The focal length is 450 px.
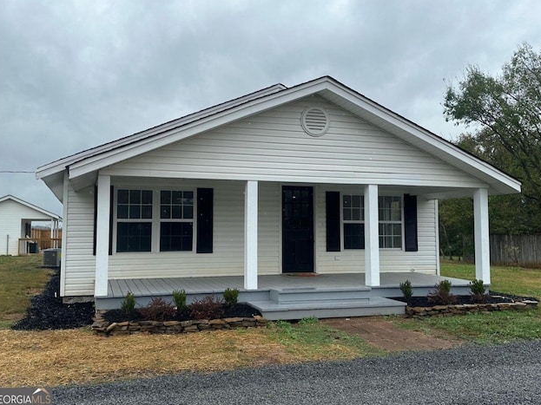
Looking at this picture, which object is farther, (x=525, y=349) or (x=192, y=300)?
(x=192, y=300)

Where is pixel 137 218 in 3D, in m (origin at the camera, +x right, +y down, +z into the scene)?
(-2.84, 0.33, 9.53)

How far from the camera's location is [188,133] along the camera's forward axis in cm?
762

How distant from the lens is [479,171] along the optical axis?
928 centimetres

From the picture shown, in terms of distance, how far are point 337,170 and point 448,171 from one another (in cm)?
257

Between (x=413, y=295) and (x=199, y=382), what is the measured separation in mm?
6071

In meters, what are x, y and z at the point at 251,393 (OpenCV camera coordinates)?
(-0.17, 1.70, 3.98)

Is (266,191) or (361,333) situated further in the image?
(266,191)

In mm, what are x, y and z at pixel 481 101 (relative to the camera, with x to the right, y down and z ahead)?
(11028, -5311, 23363)

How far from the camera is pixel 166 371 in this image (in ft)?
15.2

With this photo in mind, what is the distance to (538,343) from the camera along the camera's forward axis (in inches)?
235

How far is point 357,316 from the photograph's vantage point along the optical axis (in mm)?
7712

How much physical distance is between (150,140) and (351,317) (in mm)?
4522

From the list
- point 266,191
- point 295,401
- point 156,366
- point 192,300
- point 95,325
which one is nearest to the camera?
point 295,401

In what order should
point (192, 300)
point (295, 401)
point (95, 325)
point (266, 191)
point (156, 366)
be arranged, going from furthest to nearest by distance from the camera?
point (266, 191) > point (192, 300) > point (95, 325) > point (156, 366) > point (295, 401)

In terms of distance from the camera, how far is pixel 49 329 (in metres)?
6.71

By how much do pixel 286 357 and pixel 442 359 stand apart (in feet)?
5.85

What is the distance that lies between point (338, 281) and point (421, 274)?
2945mm

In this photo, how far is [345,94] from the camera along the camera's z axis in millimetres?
8453

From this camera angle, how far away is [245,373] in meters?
4.57

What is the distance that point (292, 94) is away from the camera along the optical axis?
827cm

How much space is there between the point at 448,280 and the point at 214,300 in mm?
5271

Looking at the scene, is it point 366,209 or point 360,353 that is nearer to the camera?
point 360,353
